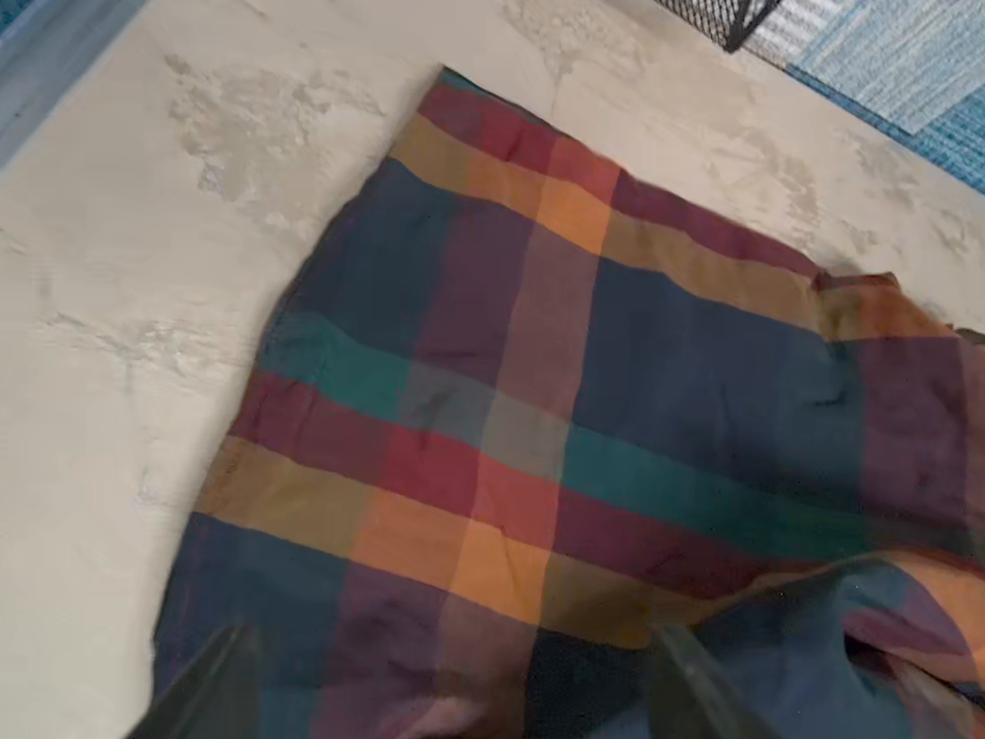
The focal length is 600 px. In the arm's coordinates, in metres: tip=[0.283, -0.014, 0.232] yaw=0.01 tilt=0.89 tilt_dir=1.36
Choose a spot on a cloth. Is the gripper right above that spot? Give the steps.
Cloth: at (578, 427)
Going straight down, the gripper lands at: (326, 612)
Offset right in the image ≈ 0.137 m
Offset up in the image ≈ 0.089 m
Image right, in the arm's axes = (cos(yaw), sin(yaw)) = (cos(0.01), sin(0.01)) = (1.000, 0.010)
Image up, in the arm's axes = (-sin(yaw), cos(yaw)) = (-0.010, 1.000)
Move = offset right × image right + offset up × image up = 0.137 × (1.000, 0.010) + 0.089 × (-0.010, 1.000) = (0.136, 0.090) m
New position = tip + move = (0.283, -0.014) + (0.136, 0.090) = (0.419, 0.076) m
Length of the move = √(0.136² + 0.090²) = 0.163 m
Lined up (within 0.02 m)? 0.163 ≥ 0.02, so no
